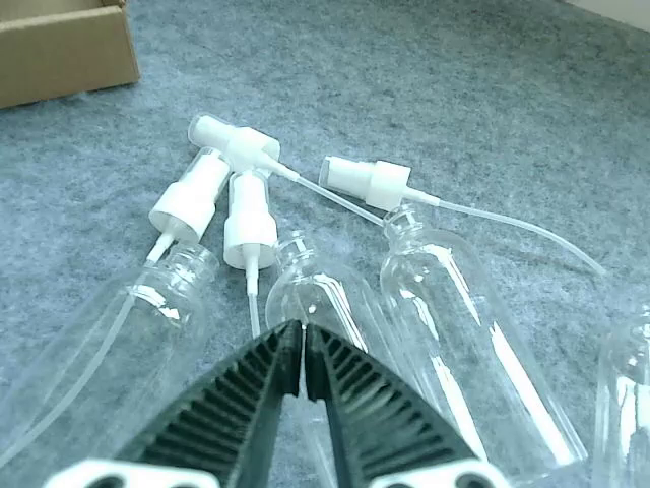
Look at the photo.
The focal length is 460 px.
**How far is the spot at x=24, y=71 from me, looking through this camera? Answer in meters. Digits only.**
0.209

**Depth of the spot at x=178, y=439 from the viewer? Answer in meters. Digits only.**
0.081

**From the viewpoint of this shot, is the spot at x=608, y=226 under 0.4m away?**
yes

